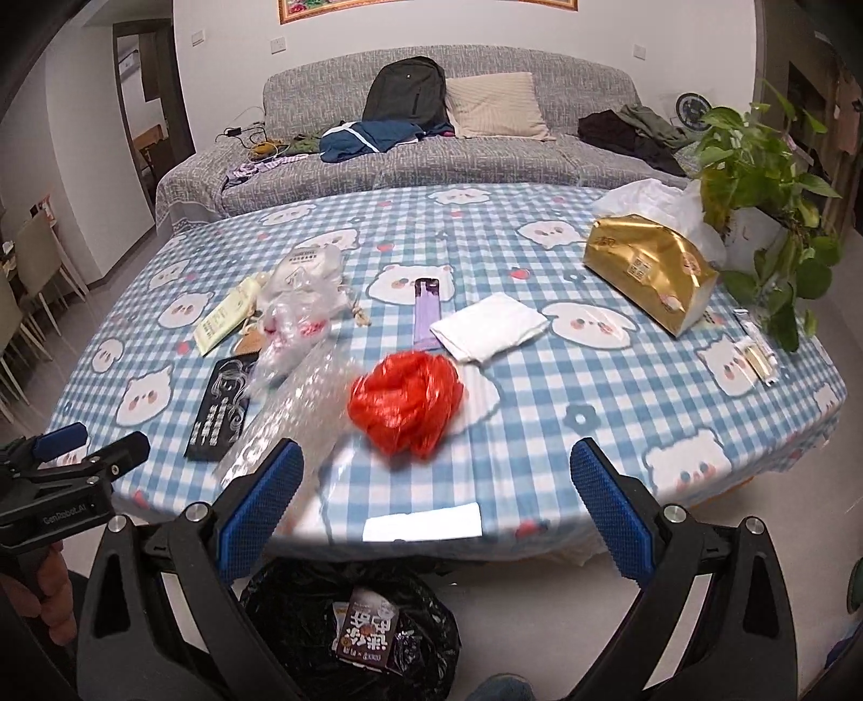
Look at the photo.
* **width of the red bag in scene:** 65mm
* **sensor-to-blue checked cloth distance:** 240mm
